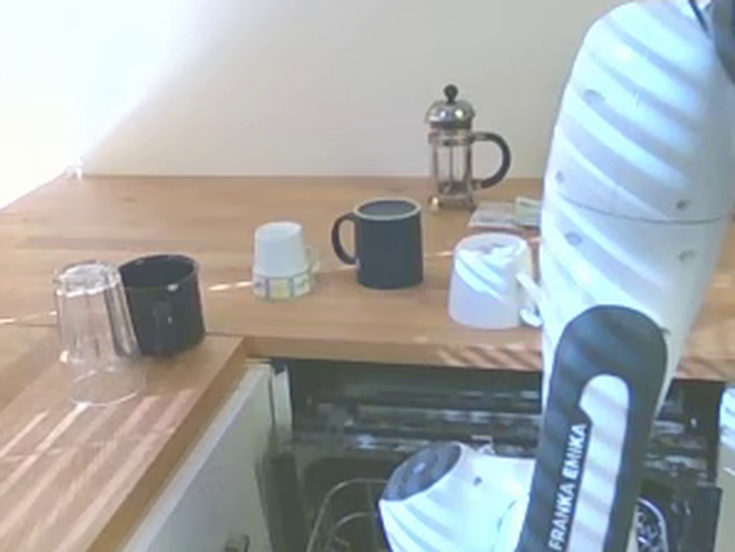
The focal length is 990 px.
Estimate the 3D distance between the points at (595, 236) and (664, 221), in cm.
3.9
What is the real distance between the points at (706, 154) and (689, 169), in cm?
1.2
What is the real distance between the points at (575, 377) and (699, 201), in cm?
12.1
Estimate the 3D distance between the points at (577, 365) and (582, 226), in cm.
8.2
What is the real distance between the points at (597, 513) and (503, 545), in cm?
10.1
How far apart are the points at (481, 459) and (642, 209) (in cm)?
23.3
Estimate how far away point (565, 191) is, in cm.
59.2
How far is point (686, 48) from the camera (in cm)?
53.4
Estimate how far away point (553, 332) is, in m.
0.591
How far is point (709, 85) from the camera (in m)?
0.537
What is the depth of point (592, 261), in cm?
57.4
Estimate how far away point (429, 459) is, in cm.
72.7
